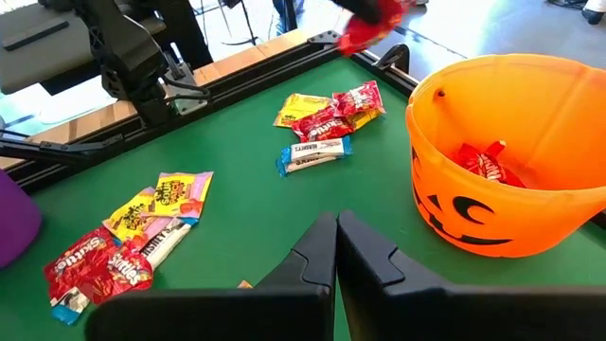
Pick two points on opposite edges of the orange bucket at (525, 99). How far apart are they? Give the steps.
Actual span ~ 18.9 cm
Endpoints: (506, 55), (506, 256)
Apparent span = 256 - 55 = 201 px
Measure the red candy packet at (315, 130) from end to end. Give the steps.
Actual span ~ 7.2 cm
Endpoints: (299, 138), (343, 117)
Apparent span = sqrt((343 - 299)**2 + (138 - 117)**2) = 49 px
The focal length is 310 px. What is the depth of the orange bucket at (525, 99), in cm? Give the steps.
Distance = focal length * actual span / apparent span = 310 * 18.9 / 201 = 29.1 cm
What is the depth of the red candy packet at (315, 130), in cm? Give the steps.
Distance = focal length * actual span / apparent span = 310 * 7.2 / 49 = 45.6 cm
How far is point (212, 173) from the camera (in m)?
0.445
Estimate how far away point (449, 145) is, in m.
0.358
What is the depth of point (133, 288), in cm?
32.7
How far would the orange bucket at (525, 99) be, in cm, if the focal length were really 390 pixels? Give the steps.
Distance = focal length * actual span / apparent span = 390 * 18.9 / 201 = 36.7 cm
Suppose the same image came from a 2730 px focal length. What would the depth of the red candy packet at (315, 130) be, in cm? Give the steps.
Distance = focal length * actual span / apparent span = 2730 * 7.2 / 49 = 401.1 cm
